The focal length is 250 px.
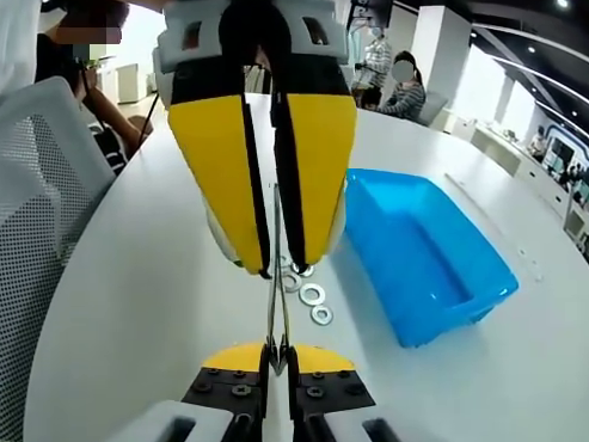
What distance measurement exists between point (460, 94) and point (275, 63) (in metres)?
5.067

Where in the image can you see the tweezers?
(276, 296)

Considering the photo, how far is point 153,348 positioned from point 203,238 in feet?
0.339

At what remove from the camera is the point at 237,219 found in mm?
60

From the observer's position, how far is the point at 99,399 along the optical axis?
84 mm

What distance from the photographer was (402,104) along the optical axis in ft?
6.201

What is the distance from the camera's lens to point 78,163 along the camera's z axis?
199 mm

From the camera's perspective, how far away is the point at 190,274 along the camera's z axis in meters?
0.173

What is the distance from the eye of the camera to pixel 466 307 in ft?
0.405

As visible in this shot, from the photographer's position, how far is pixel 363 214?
210 mm

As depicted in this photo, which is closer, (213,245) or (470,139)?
(213,245)

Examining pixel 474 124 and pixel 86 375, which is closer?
pixel 86 375

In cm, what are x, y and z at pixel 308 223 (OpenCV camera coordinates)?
(0.4, 0.1, 6.7)

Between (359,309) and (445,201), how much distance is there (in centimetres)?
16.2

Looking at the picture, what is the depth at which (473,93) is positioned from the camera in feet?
11.232

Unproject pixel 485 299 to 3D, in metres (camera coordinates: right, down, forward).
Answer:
(0.133, 0.052, 0.132)

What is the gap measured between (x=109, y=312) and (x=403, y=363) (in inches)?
8.11

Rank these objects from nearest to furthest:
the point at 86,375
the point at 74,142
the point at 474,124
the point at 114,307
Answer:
the point at 86,375, the point at 114,307, the point at 74,142, the point at 474,124
